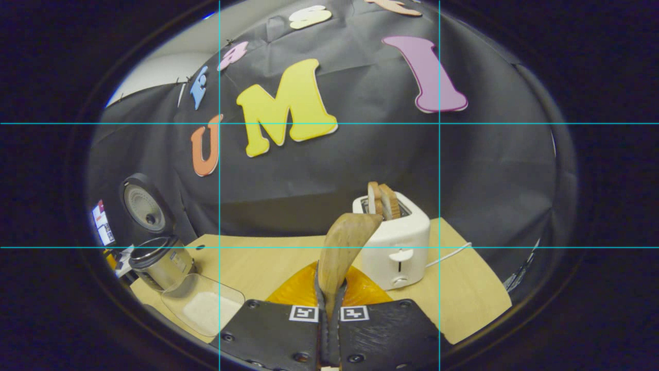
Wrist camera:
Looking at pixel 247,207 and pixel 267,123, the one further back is pixel 247,207.
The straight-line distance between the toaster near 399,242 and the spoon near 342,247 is 6.3 in.
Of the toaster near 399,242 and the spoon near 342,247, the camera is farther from the toaster.
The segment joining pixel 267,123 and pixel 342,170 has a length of 12.2 in.
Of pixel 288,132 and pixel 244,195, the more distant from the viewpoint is pixel 244,195.
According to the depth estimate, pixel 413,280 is 9.4 in from the camera.
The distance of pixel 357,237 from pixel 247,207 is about 24.7 in.
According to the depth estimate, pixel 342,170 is 17.8 in from the camera.
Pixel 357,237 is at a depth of 3.8 in.
